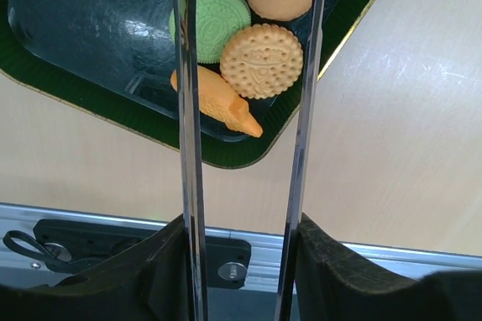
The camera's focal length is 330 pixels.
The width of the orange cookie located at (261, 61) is 4.5 cm.
